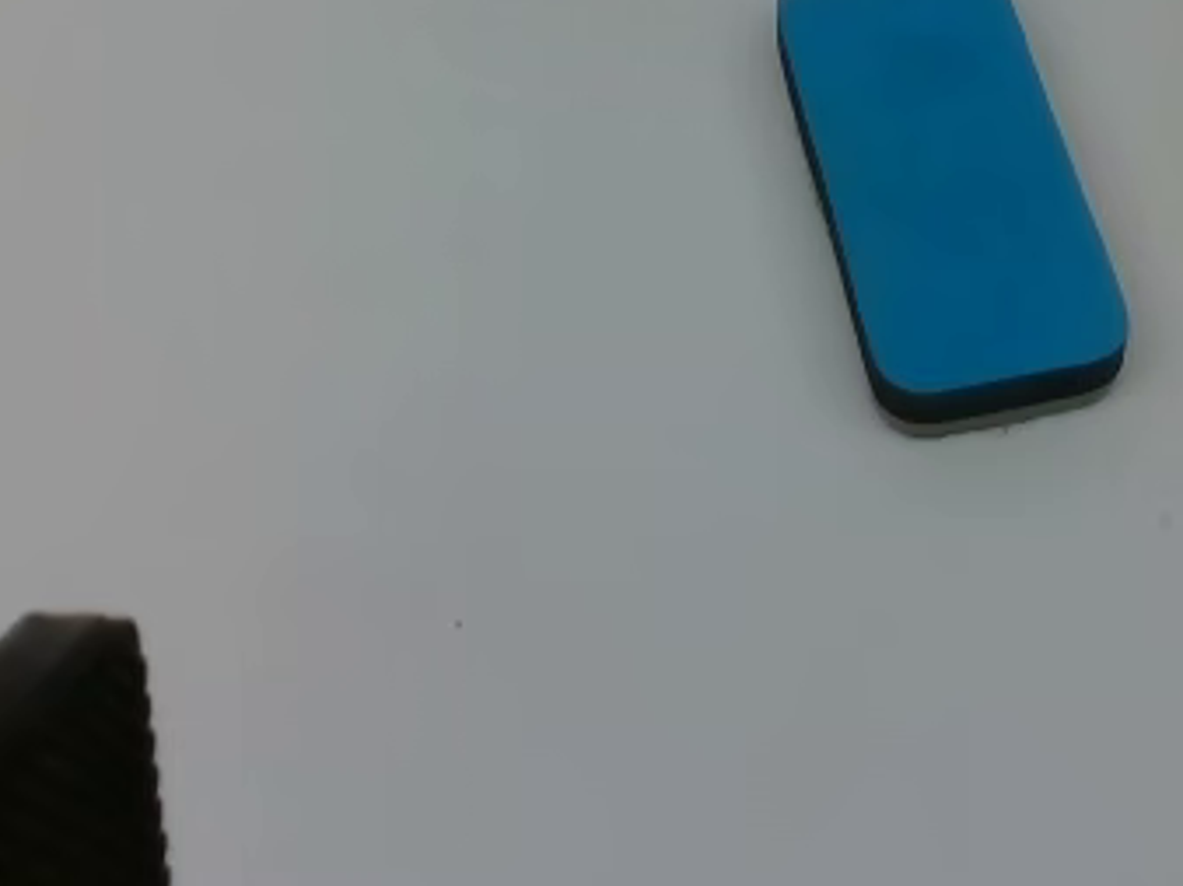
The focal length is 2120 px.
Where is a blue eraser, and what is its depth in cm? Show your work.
Location: (950, 187)
Opposite edges: (826, 219), (1068, 150)
Size in pixels = √((1068 - 826)² + (219 - 150)²) = 252 px
True size ≈ 5.0 cm
Distance = focal length × true size / size in pixels = 2120 × 5.0 / 252 = 42.1 cm
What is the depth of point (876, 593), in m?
0.384
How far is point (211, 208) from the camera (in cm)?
44.1
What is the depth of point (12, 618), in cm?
38.9
